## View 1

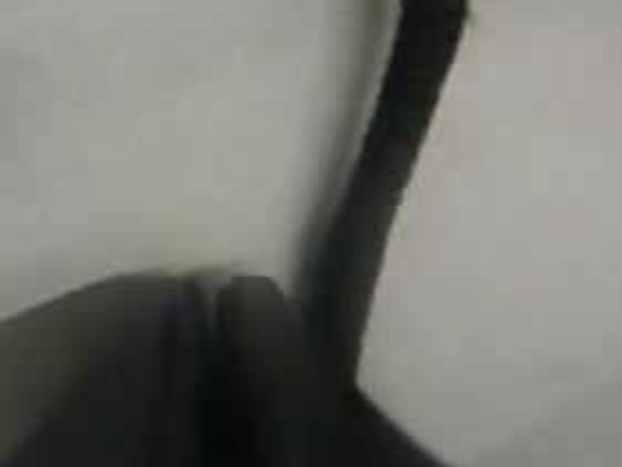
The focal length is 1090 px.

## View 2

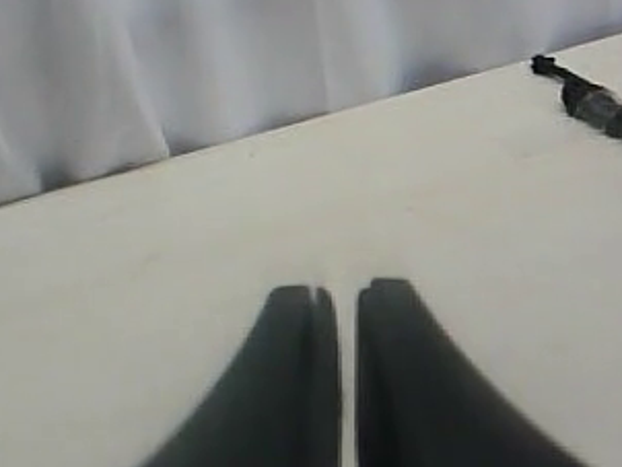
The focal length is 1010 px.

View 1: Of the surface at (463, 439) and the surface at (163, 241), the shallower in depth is the surface at (163, 241).
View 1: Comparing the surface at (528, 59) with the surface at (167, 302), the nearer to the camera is the surface at (167, 302).
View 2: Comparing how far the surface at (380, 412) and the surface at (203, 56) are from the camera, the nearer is the surface at (380, 412).
